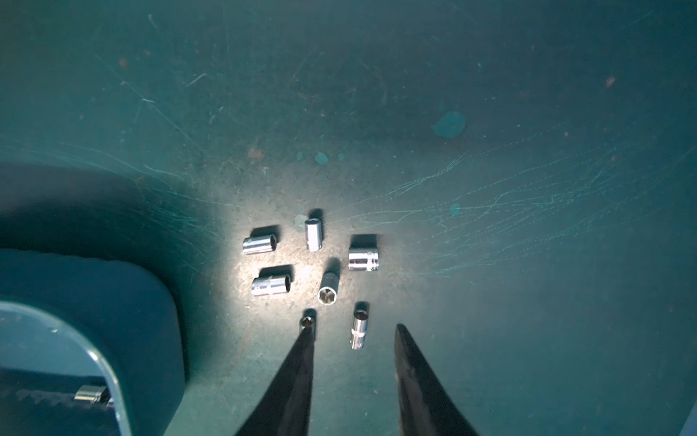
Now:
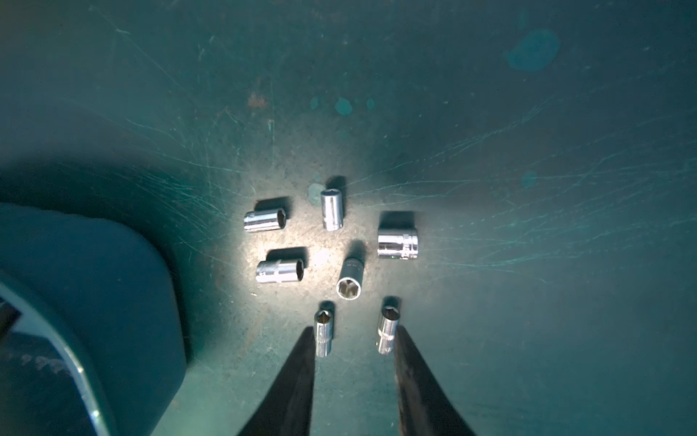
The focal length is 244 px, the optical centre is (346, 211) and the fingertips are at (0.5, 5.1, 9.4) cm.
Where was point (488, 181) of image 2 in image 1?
[427, 211]
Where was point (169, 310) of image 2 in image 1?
[172, 325]
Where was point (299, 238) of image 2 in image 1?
[287, 258]
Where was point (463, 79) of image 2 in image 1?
[405, 141]
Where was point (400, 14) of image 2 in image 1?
[360, 98]
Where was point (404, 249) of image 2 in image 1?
[368, 263]
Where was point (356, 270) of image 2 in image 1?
[333, 282]
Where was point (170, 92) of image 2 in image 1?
[184, 145]
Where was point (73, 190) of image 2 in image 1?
[88, 224]
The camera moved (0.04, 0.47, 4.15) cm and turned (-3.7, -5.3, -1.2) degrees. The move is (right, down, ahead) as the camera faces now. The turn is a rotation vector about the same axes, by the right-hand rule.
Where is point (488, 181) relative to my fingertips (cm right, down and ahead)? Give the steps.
Same point in image 1: (427, 211)
Lens distortion: small
With the camera's turn undone = (427, 211) rotated by (3.7, 5.3, 1.2) degrees = (453, 197)
Disparity in x = 453 − 488 = -35 px
Pixels from centre = 453 − 346 = 107 px
Depth = (focal length × move right − pixels from centre × move ahead) ÷ disparity = (244 × 0.04 − 107 × 4.15) ÷ (-35) = (9.76 − 444.05) ÷ (-35) = -434.29 ÷ (-35) = 12.4 cm
Right of the camera = (x − centre x) × depth ÷ focal length = (488 − 346) × 12.4 ÷ 244 = 7.2 cm
Down from the camera = (y − centre y) × depth ÷ focal length = (181 − 211) × 12.4 ÷ 244 = -1.5 cm
From the fingertips = (right, down, depth) − fingertips = (7.2, -1.5, 12.4) − (0.5, 5.1, 9.4) = (6.7, -6.6, 3.0) cm
Between the fingers? no
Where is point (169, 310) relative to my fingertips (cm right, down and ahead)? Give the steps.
Same point in image 1: (172, 325)
Lens distortion: small
With the camera's turn undone = (172, 325) rotated by (3.7, 5.3, 1.2) degrees = (206, 297)
Disparity in x = 206 − 169 = 37 px
Pixels from centre = 206 − 346 = -140 px
Depth = (focal length × move right − pixels from centre × move ahead) ÷ disparity = (244 × 0.04 − (-140) × 4.15) ÷ 37 = (9.76 − (-581)) ÷ 37 = 590.76 ÷ 37 = 16.0 cm
Right of the camera ≈ -11.6 cm
Down from the camera ≈ 6.1 cm
From the fingertips = (right, down, depth) − fingertips = (-11.6, 6.1, 16.0) − (0.5, 5.1, 9.4) = (-12.1, 1.0, 6.6) cm
Between the fingers? no
